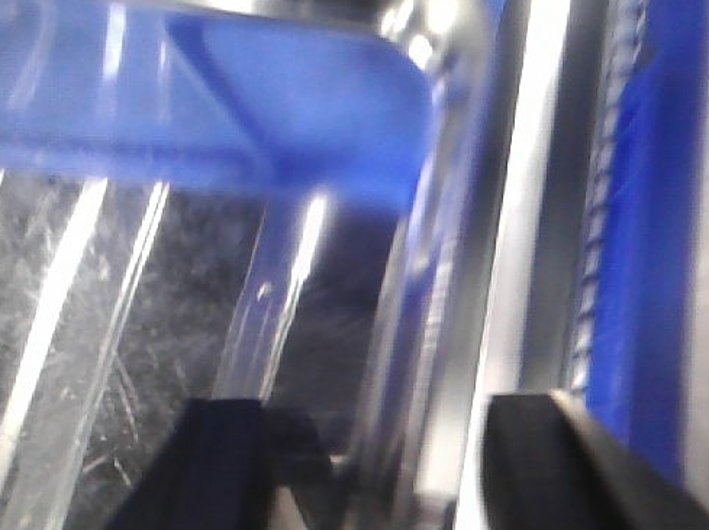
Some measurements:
(1) Report the depth value at the spot at pixel (406, 404).
Solution: 22.7 cm
(2) Tell me the distance from the camera to the spot at pixel (200, 259).
Solution: 26.1 cm
(3) Compute the depth of the spot at pixel (110, 3) in camera coordinates.
Solution: 21.0 cm
(4) Please tell me the depth of the spot at pixel (411, 149) as seen from the camera.
Solution: 24.0 cm
(5) Let me check the distance from the spot at pixel (406, 404) to the spot at pixel (110, 3).
Solution: 15.0 cm
